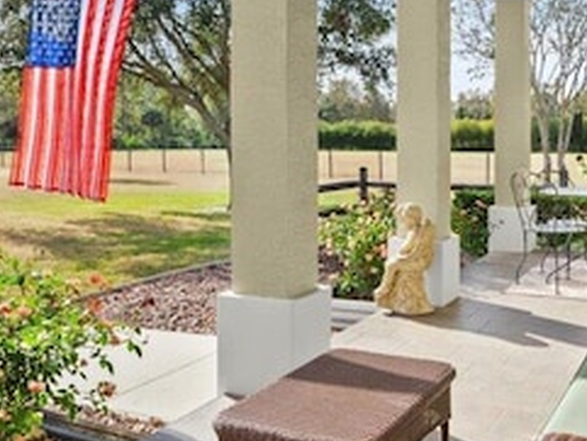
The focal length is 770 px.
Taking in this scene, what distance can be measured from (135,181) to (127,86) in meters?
3.63

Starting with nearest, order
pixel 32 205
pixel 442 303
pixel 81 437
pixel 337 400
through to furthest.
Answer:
pixel 337 400, pixel 81 437, pixel 442 303, pixel 32 205

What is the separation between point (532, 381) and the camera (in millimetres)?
4211

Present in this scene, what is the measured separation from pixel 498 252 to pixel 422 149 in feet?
9.99

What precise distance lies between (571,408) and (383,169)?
12.5m

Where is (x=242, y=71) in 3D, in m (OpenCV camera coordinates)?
(-0.26, -0.78, 3.95)

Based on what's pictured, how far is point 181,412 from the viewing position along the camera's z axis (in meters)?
3.90

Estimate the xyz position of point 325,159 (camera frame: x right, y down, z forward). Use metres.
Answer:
(0.72, -1.38, 16.77)

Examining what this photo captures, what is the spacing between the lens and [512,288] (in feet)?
21.7

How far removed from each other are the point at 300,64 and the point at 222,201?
34.4ft

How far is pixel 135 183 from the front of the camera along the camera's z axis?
14419 millimetres

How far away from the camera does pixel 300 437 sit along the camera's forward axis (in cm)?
220

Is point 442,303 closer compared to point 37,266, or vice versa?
point 37,266

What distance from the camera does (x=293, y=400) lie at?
8.10ft

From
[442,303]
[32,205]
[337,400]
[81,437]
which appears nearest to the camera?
[337,400]

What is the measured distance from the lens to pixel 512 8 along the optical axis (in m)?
8.08

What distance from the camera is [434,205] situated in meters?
5.95

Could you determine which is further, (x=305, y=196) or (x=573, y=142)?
(x=573, y=142)

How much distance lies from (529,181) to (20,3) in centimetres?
665

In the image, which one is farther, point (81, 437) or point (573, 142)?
point (573, 142)

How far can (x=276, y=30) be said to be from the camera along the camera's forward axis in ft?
12.5

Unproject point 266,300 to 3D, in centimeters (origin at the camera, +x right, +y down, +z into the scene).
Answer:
(-13, 40, 402)

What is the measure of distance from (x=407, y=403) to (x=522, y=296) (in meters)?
4.16
